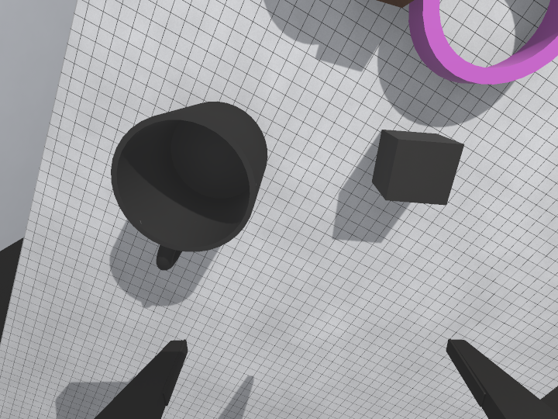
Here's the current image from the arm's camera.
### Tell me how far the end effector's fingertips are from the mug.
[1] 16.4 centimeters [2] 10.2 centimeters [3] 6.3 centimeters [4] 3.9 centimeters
1

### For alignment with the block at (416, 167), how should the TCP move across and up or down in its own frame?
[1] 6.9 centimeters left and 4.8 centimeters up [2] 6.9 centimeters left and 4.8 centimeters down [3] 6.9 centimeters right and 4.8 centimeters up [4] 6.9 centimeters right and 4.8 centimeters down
3

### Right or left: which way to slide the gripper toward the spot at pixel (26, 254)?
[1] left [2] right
1

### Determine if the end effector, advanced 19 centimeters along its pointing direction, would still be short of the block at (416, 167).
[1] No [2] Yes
1

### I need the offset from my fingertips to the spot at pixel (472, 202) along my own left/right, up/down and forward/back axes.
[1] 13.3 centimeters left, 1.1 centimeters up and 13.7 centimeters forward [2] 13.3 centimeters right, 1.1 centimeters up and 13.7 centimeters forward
2

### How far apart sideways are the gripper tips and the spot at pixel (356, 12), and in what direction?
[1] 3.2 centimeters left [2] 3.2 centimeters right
2

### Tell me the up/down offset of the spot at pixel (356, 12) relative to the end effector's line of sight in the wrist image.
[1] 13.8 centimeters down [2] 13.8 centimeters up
2

